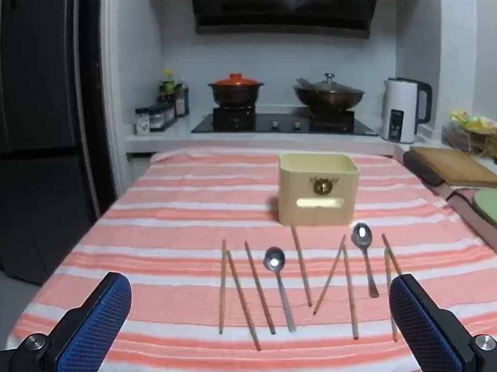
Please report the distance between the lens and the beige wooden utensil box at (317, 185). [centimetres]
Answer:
60.5 centimetres
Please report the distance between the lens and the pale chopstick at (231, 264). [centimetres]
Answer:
52.2 centimetres
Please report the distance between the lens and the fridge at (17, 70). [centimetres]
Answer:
93.9 centimetres
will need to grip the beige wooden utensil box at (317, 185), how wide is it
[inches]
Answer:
6.3 inches
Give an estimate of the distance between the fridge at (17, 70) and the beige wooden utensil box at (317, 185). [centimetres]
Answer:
127.8 centimetres
